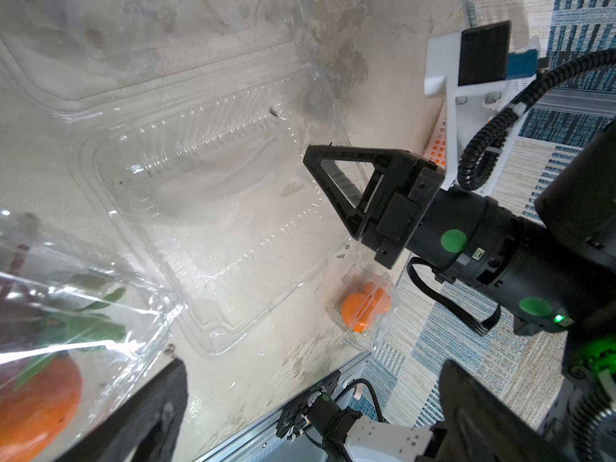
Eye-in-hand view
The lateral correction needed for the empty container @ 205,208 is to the left.
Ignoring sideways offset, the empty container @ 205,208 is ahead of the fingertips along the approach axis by fourteen centimetres.
